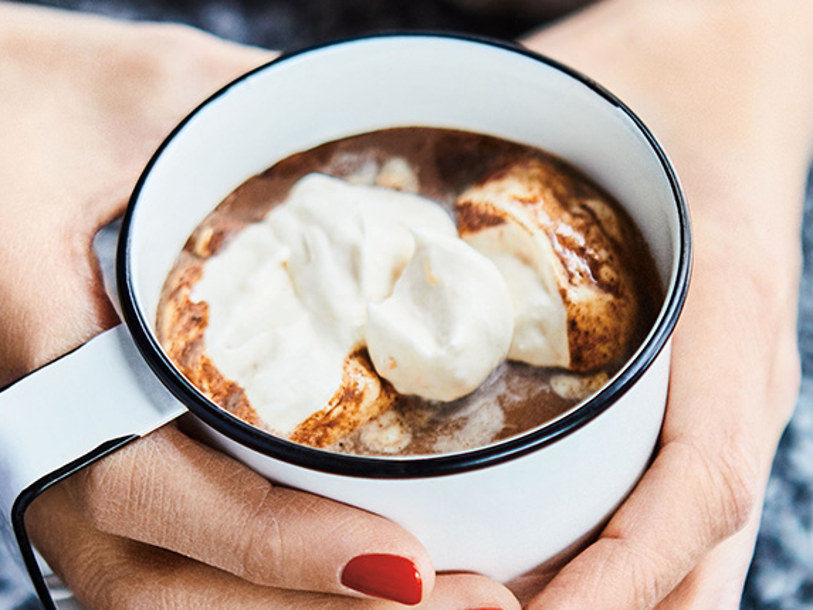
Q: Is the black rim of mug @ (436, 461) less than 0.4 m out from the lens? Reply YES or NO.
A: YES.
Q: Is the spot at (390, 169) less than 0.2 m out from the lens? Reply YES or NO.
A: NO.
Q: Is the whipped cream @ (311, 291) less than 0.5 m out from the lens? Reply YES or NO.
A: YES.
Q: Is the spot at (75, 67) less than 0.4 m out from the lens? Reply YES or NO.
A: YES.
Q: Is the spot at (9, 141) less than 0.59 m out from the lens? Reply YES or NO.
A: YES.
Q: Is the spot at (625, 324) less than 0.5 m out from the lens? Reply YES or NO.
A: YES.
